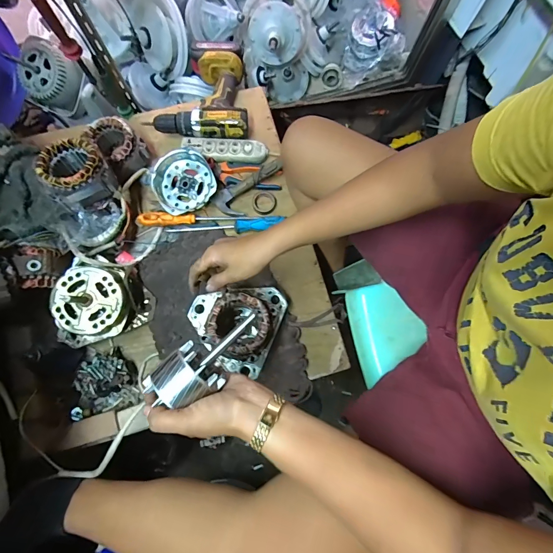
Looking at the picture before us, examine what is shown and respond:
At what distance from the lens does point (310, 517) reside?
313 millimetres

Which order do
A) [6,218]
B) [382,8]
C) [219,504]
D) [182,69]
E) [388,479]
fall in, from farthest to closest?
[382,8]
[182,69]
[6,218]
[219,504]
[388,479]

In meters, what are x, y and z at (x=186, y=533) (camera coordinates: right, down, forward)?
(-0.103, 0.295, 0.372)

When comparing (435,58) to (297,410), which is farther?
(435,58)

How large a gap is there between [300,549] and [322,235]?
1.094 feet

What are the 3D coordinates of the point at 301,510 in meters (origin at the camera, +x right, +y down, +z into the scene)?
(0.024, 0.227, 0.315)

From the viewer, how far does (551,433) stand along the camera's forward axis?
0.223 m

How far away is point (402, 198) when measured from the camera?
0.403m

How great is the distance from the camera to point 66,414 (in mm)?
586

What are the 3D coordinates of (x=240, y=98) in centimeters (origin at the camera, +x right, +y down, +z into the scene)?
(-8.2, -40.8, 74.2)

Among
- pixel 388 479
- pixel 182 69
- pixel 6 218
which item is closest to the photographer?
pixel 388 479

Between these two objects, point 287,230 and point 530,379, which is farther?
point 287,230

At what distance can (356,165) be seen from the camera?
51.6 cm

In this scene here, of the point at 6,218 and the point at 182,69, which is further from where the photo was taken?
the point at 182,69

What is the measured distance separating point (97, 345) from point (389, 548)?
0.560 metres

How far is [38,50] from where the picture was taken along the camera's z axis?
0.663 m

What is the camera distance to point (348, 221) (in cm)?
41.7

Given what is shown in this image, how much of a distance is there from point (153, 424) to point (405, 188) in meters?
0.381

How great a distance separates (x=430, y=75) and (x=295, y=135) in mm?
693

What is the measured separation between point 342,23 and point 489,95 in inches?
17.19

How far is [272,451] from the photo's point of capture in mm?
310

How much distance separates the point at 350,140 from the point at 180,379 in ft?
1.457

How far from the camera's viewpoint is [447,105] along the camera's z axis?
92.7cm
